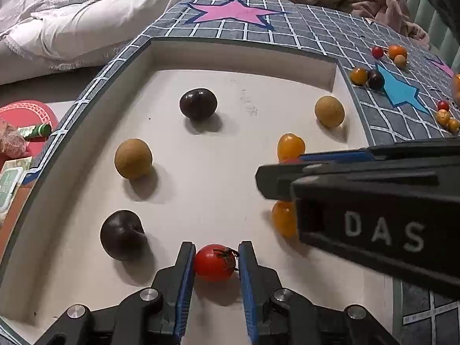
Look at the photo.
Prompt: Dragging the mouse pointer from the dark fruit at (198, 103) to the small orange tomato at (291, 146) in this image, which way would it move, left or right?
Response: right

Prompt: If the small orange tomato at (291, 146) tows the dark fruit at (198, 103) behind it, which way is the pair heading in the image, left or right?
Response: right

